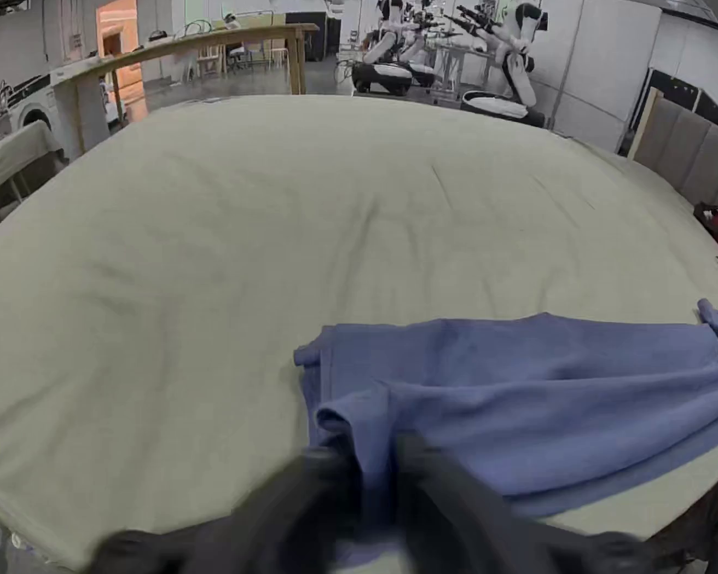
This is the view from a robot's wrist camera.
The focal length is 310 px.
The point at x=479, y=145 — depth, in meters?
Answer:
0.604
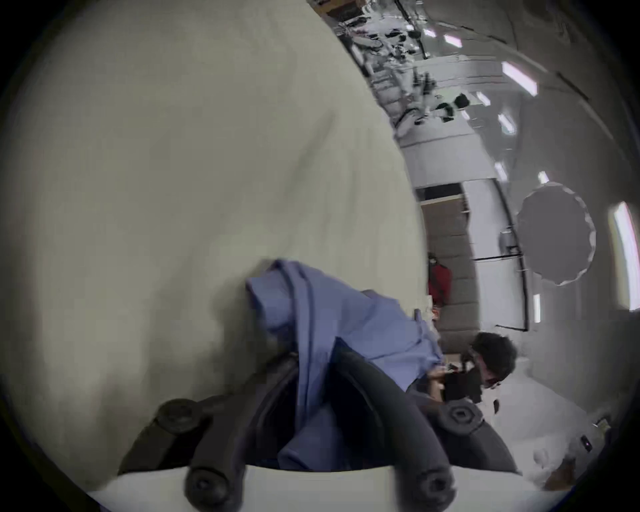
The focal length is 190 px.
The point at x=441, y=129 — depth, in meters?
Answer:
2.570
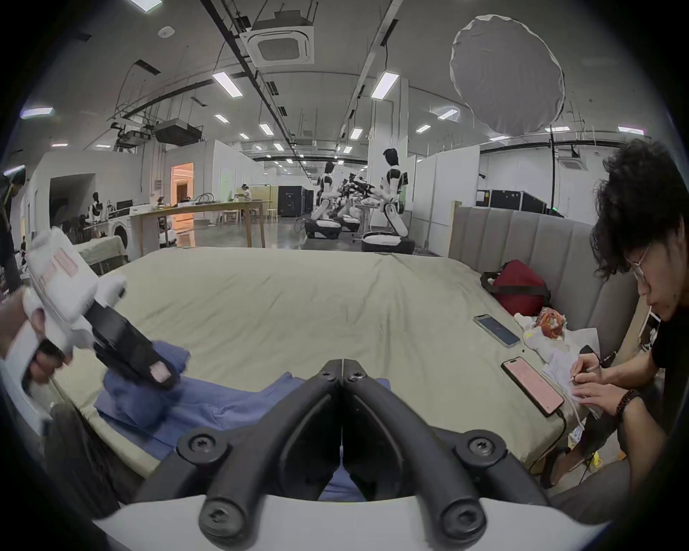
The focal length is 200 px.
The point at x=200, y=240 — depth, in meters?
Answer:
3.969
